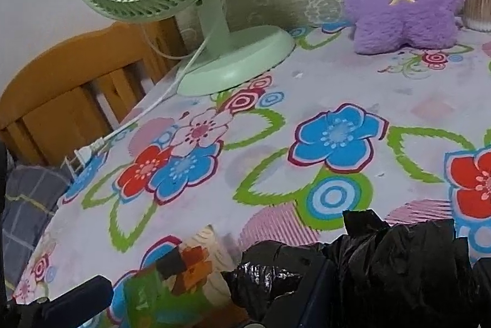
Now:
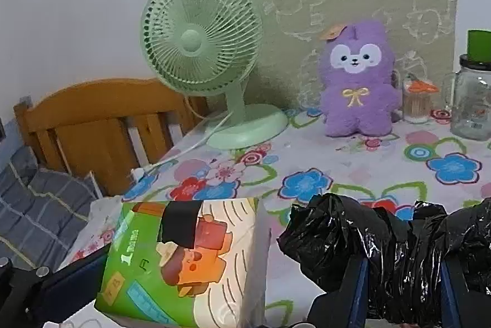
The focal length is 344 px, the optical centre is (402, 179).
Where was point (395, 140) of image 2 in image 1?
[469, 53]
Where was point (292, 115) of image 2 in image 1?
[300, 35]
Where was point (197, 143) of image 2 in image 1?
[165, 94]
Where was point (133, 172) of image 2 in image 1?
[79, 154]
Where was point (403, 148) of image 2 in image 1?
[487, 64]
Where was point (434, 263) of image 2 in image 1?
moved
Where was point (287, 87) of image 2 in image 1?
[290, 0]
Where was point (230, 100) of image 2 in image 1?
[205, 23]
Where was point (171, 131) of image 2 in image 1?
[144, 87]
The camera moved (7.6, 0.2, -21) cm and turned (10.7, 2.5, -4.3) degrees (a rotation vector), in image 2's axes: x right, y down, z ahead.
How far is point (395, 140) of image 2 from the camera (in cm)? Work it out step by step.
Match in image 1: (469, 53)
Lens distortion: too large to triangulate
Estimated depth ≈ 58.3 cm
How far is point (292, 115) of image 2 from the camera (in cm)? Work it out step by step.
Match in image 1: (300, 35)
Lens distortion: too large to triangulate
Estimated depth ≈ 67.6 cm
